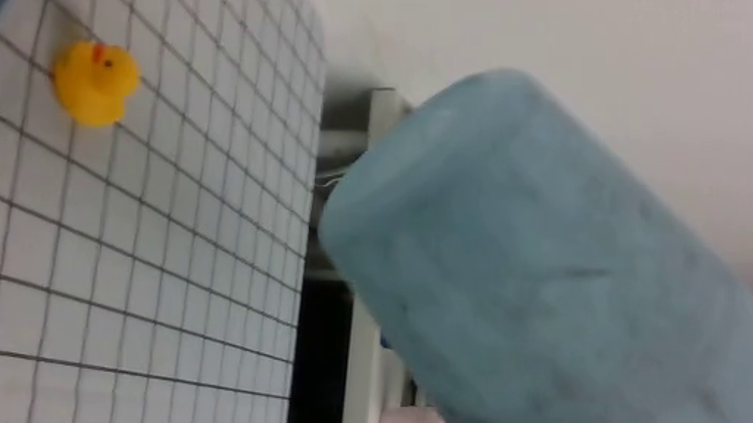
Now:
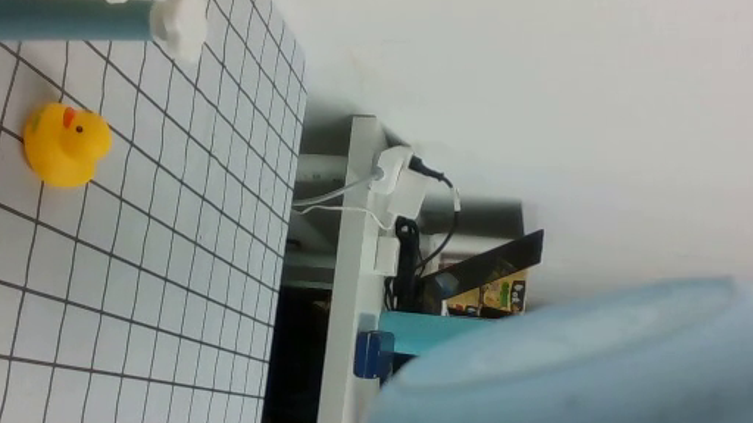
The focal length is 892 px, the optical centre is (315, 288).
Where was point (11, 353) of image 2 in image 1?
[49, 286]
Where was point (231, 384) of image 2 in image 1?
[260, 344]
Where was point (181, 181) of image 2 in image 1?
[206, 136]
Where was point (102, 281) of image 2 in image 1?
[133, 226]
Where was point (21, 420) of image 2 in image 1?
[60, 353]
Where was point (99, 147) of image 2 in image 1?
[127, 81]
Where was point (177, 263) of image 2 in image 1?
[204, 218]
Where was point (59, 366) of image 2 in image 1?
[95, 305]
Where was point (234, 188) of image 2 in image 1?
[258, 150]
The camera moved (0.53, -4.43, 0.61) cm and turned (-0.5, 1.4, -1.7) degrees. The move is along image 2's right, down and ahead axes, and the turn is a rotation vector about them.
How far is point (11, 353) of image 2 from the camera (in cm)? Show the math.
Same point in image 1: (49, 286)
Lens distortion: small
Without the rotation = (49, 286) rotated by (0.5, -1.4, 1.7) degrees = (25, 270)
Disparity in y = 270 - 353 = -83 px
Pixels from centre = 270 - 288 = -18 px
Depth = (focal length * move down - pixels from centre * move ahead) / disparity = (892 * (-4.43) - (-18) * 0.61) / (-83) = (-3951.56 - (-10.98)) / (-83) = -3940.58 / (-83) = 47.5 cm
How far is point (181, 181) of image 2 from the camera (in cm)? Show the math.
Same point in image 1: (206, 136)
Lens distortion: small
Without the rotation = (206, 136) rotated by (0.5, -1.4, 1.7) degrees = (188, 124)
Disparity in y = 124 - 181 = -57 px
Pixels from centre = 124 - 288 = -164 px
Depth = (focal length * move down - pixels from centre * move ahead) / disparity = (892 * (-4.43) - (-164) * 0.61) / (-57) = (-3951.56 - (-100.04)) / (-57) = -3851.52 / (-57) = 67.6 cm
